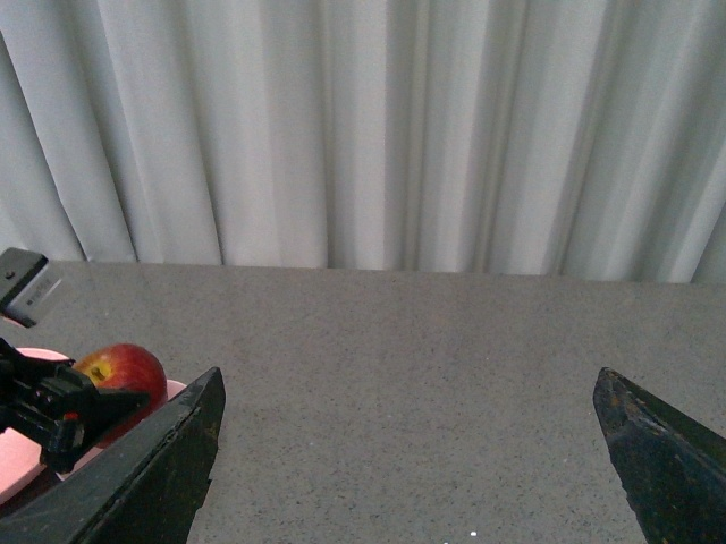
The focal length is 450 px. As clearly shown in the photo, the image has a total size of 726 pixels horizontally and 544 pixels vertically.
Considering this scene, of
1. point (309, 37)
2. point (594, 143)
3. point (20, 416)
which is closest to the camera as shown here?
point (20, 416)

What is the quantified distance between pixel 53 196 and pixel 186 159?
0.239 meters

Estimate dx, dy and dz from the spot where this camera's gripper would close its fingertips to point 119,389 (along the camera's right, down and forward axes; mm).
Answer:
(-203, 67, 259)

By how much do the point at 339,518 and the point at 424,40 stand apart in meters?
0.569

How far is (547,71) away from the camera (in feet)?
1.954

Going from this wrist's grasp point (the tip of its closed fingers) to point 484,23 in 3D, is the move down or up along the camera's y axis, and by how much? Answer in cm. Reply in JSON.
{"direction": "up", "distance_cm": 33.8}

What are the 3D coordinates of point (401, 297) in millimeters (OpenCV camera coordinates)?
(55, 29, 668)

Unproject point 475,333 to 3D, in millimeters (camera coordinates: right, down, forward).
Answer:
(146, 74, 590)

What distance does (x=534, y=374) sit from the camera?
20.62 inches

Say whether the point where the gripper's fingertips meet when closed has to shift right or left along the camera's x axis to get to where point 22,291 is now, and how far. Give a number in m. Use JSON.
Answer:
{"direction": "left", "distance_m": 0.227}

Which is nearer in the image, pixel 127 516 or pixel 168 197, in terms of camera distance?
pixel 127 516

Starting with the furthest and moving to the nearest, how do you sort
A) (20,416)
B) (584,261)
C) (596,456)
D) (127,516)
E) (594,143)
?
(584,261), (594,143), (596,456), (20,416), (127,516)

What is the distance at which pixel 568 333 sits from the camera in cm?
59.2

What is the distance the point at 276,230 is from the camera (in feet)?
2.332

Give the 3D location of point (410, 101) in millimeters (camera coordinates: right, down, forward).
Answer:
(65, -247, 632)

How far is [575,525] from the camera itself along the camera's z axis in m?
0.368

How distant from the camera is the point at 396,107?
62.1 cm

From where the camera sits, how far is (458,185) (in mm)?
675

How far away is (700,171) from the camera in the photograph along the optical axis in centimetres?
64.2

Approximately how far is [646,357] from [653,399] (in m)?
0.556

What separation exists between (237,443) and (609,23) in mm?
651

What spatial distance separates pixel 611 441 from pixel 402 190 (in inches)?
24.56

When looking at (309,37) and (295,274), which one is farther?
(295,274)

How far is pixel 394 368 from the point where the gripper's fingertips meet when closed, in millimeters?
441

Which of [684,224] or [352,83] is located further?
[684,224]

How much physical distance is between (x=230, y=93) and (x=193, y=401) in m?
0.608

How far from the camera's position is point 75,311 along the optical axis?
636 mm
